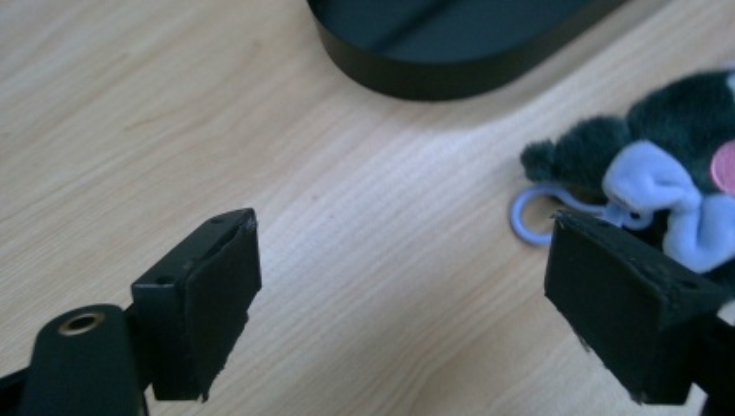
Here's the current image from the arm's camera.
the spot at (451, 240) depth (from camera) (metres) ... 0.177
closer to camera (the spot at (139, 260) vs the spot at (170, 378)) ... spot at (170, 378)
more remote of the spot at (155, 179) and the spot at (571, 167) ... spot at (155, 179)
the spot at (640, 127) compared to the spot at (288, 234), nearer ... spot at (640, 127)
